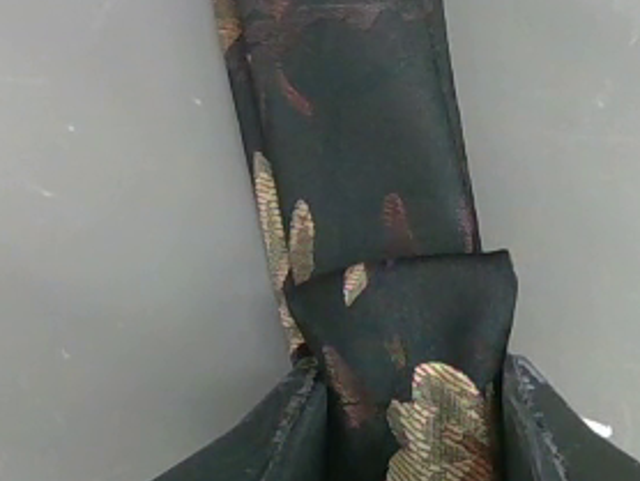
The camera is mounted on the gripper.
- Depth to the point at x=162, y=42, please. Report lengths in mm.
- 157 millimetres
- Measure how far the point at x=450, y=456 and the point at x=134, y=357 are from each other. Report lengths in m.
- 0.060 metres
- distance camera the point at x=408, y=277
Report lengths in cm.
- 13.1 centimetres
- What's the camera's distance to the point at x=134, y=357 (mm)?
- 158 millimetres
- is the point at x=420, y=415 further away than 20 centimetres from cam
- No
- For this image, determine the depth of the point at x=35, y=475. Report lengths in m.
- 0.160 metres
